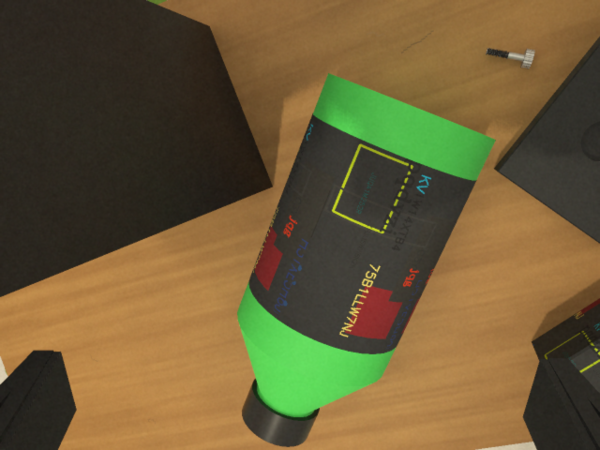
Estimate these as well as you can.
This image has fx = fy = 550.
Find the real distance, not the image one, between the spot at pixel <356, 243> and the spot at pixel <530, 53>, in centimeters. about 10.1 centimetres
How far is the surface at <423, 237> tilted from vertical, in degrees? about 46 degrees
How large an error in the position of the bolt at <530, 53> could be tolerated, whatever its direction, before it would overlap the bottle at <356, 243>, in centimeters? about 2.8 centimetres
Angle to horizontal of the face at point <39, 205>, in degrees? about 90 degrees
